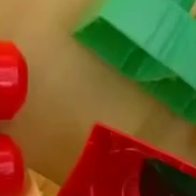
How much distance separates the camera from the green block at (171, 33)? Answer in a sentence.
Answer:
The camera is separated from the green block at (171, 33) by 4.7in.
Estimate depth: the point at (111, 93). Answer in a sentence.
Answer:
From the look of it, the point at (111, 93) is 6.0in from the camera.
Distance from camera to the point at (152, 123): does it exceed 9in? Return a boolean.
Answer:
False
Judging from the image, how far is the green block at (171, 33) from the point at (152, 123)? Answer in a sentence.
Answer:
Going straight from the green block at (171, 33) to the point at (152, 123) covers 1.9in.
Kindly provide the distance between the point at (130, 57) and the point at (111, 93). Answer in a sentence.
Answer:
Measured point to point, the point at (130, 57) and the point at (111, 93) are 0.7in apart.
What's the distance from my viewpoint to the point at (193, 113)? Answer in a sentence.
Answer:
In this image, the depth of the point at (193, 113) is roughly 5.6in.
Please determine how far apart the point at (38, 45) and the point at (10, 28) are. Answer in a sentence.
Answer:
distance from the point at (38, 45) to the point at (10, 28) is roughly 0.5in
